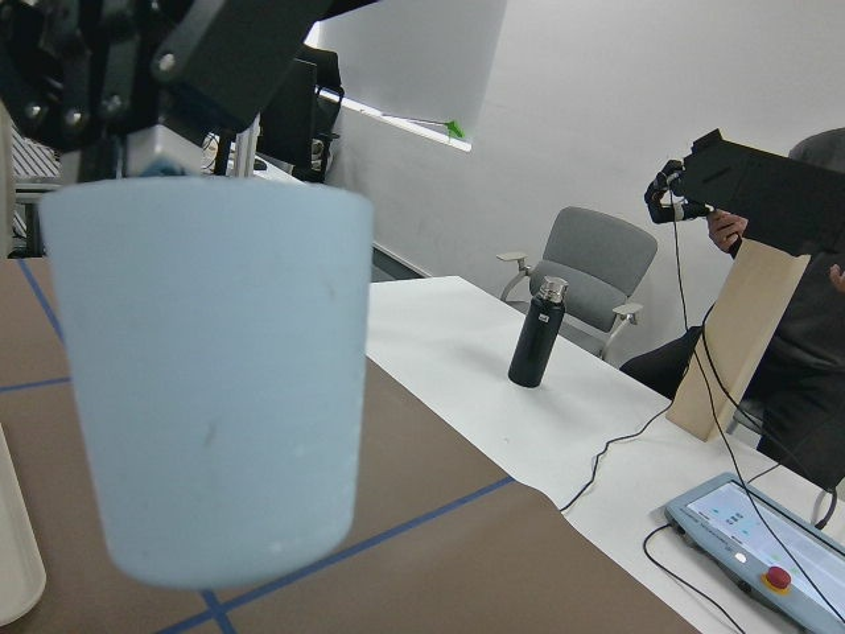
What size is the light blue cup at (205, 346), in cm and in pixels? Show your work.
Actual size ≈ 11.6 cm
Edges: (205, 178), (205, 587)
Size in the image = 587 - 178 = 409 px
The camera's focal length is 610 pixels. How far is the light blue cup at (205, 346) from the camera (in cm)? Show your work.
Distance from the camera = focal length · actual size / size in the image = 610 · 11.6 / 409 = 17.3 cm
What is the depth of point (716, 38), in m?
2.359
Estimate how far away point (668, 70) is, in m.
2.507
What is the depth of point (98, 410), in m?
0.173
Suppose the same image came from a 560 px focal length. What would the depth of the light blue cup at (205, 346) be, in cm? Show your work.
Distance from the camera = focal length · actual size / size in the image = 560 · 11.6 / 409 = 15.9 cm
